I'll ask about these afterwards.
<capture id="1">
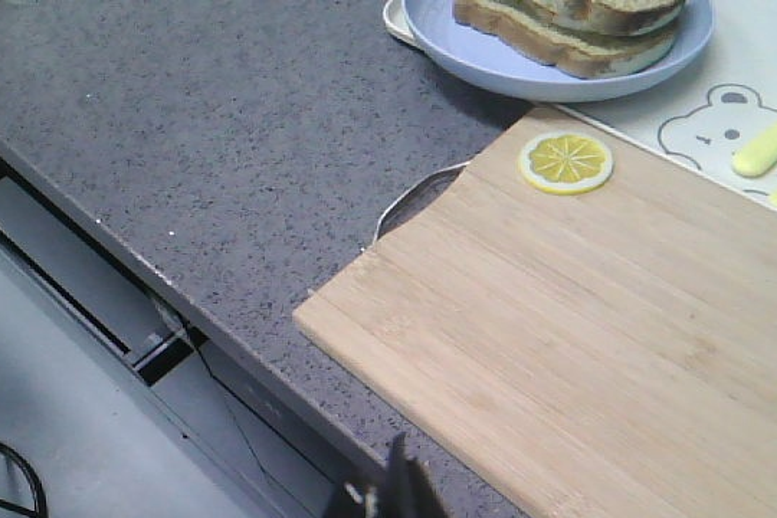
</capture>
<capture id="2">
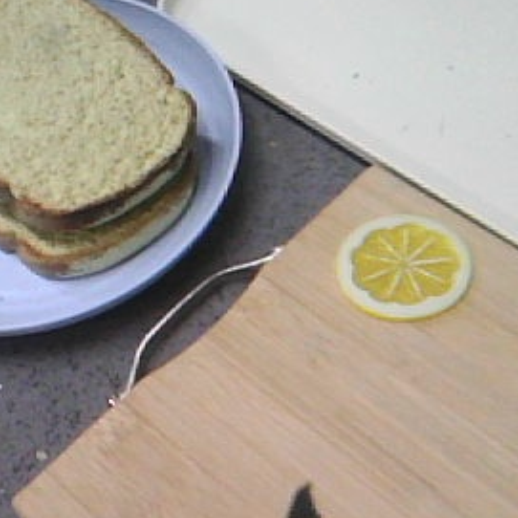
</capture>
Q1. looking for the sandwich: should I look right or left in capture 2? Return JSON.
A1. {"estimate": "left"}

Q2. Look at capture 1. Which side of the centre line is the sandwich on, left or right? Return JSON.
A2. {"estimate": "right"}

